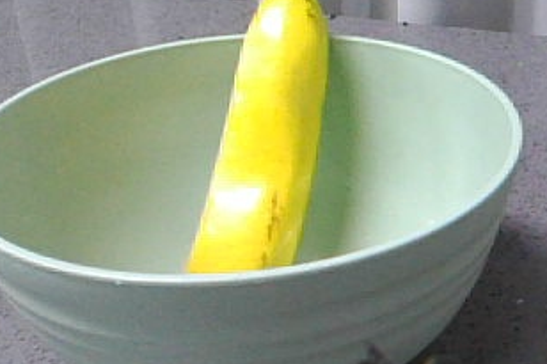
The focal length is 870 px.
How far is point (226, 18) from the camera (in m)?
0.732
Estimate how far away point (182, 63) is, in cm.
38.8
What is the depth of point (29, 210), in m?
0.326
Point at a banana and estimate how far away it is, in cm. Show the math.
Pixel: (256, 203)
Edge pixels: (225, 118), (318, 141)
Size in pixels = √((318 − 225)² + (141 − 118)²) = 96 px
Actual size ≈ 3.9 cm
Depth = focal length × actual size / size in pixels = 870 × 3.9 / 96 = 35.3 cm
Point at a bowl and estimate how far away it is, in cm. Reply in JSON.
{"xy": [79, 183], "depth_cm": 35.7}
